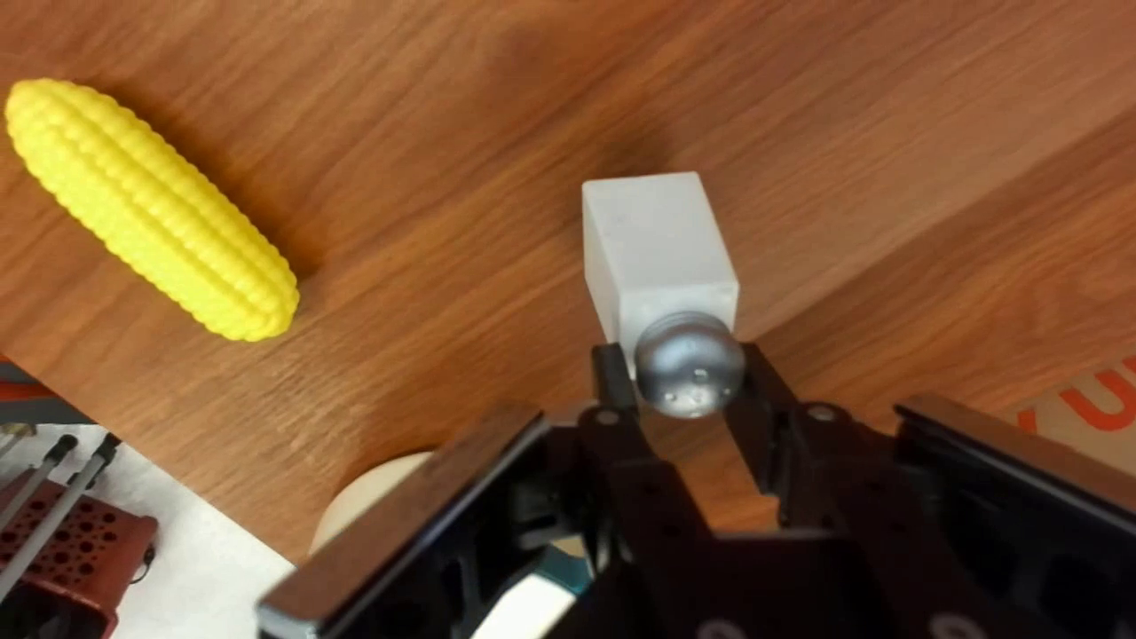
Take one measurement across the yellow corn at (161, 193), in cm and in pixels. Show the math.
Actual span ≈ 3.5 cm
Opposite edges: (110, 251), (190, 163)
Span in pixels = √((190 − 110)² + (251 − 163)²) = 119 px
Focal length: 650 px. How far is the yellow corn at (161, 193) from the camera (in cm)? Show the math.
Depth = focal length × actual span ÷ span in pixels = 650 × 3.5 ÷ 119 = 19.1 cm
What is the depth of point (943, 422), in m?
0.118
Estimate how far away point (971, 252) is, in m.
0.224
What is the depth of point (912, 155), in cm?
20.7
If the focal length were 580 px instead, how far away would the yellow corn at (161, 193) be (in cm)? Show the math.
Depth = focal length × actual span ÷ span in pixels = 580 × 3.5 ÷ 119 = 17.1 cm
